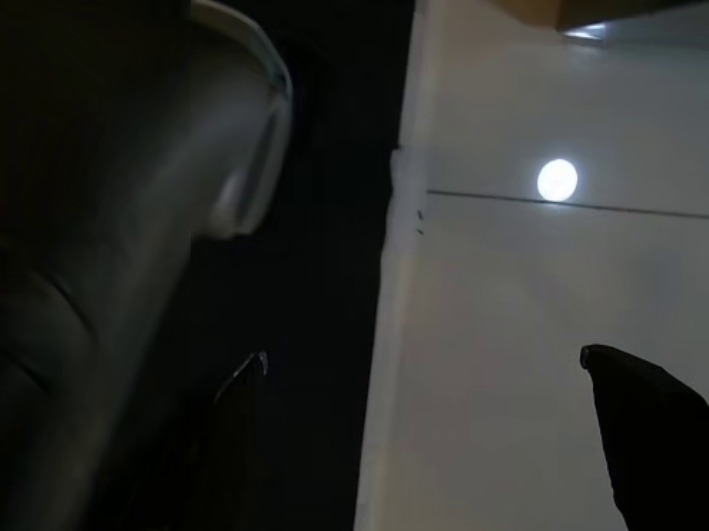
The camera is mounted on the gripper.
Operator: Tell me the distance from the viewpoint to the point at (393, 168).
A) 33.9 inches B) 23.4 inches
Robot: B)
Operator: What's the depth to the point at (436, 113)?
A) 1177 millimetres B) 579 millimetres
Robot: B)
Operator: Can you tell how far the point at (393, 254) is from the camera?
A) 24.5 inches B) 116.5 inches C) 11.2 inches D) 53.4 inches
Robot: A)
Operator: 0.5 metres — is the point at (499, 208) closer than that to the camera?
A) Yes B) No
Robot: B)
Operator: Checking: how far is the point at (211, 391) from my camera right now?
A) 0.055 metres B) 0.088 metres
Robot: B)
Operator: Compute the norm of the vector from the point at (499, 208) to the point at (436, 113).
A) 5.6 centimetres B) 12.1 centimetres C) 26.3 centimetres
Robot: B)
